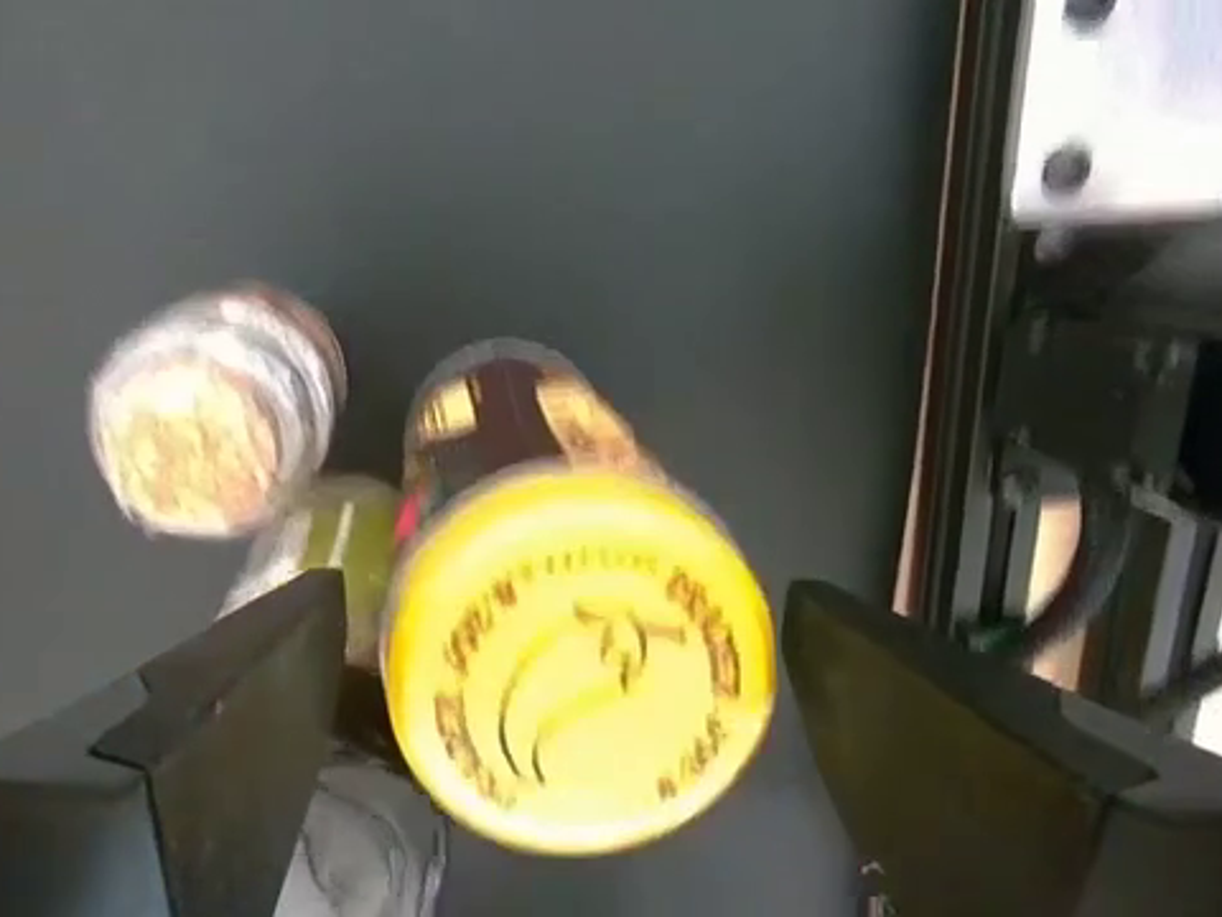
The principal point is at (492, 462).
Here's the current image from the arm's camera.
Taking the camera as the origin, where is the yellow lid? Express it as x, y, z in centimetres along x right, y down, z forward.
Answer: (1.0, 2.4, 9.6)
Please provide the camera-relative position of the jar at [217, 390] as an (x, y, z) triple in centimetres, using the convention x right, y down, z forward.
Answer: (-4.7, -1.2, 13.9)
